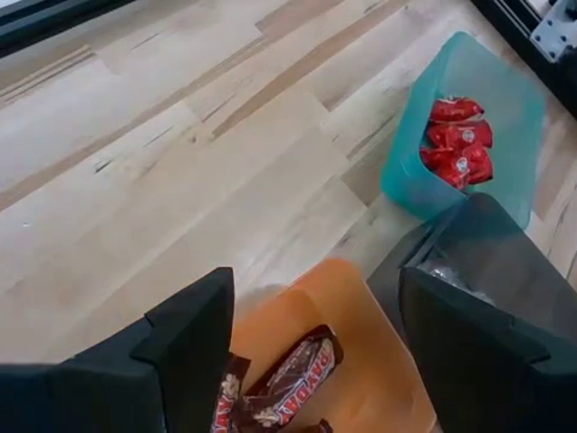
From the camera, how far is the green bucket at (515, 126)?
The depth at the green bucket at (515, 126) is 428 mm.
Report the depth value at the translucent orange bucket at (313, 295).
The z-distance from the camera to the translucent orange bucket at (313, 295) is 314 mm.
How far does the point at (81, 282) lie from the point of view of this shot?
Measured from the camera, the point at (81, 282) is 258 mm away.
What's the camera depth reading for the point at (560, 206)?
The point at (560, 206) sits 475 mm from the camera.
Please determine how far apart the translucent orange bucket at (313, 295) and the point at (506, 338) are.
The distance separating the translucent orange bucket at (313, 295) and the point at (506, 338) is roughly 252 mm.
